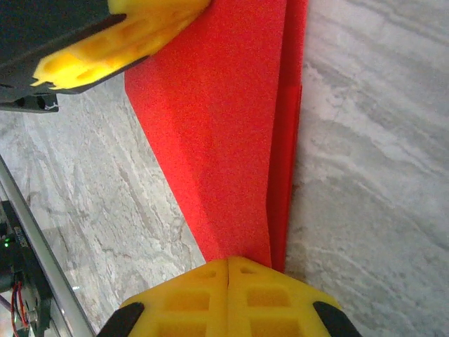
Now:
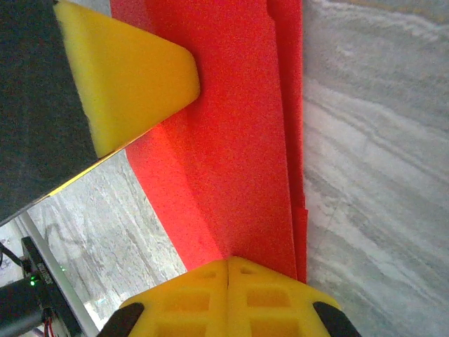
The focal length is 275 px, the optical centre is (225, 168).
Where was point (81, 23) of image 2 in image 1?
out of view
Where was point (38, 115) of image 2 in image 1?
out of view
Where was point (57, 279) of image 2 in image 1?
[32, 241]
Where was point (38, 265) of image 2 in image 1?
[15, 228]
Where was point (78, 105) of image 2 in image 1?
out of view
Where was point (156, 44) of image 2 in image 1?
out of view
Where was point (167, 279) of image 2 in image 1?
[156, 213]
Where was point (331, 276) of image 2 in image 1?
[333, 171]
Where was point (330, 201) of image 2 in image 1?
[340, 91]
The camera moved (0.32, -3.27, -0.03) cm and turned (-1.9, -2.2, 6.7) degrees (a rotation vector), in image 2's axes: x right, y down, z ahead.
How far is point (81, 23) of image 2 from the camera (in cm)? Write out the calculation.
Match in image 1: out of view, so can't triangulate
Depth by eye ≈ 6.0 cm
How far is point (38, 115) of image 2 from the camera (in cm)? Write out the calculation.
Match in image 1: out of view, so can't triangulate
Depth by eye ≈ 6.1 cm
